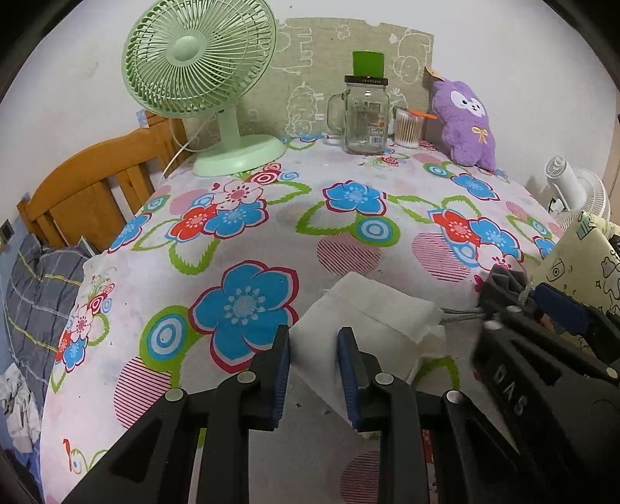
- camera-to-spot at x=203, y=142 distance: 0.45 m
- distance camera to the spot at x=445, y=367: 0.13 m
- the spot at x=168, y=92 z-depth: 0.20 m
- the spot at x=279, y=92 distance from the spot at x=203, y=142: 0.20 m
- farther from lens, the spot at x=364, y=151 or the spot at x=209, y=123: the spot at x=209, y=123
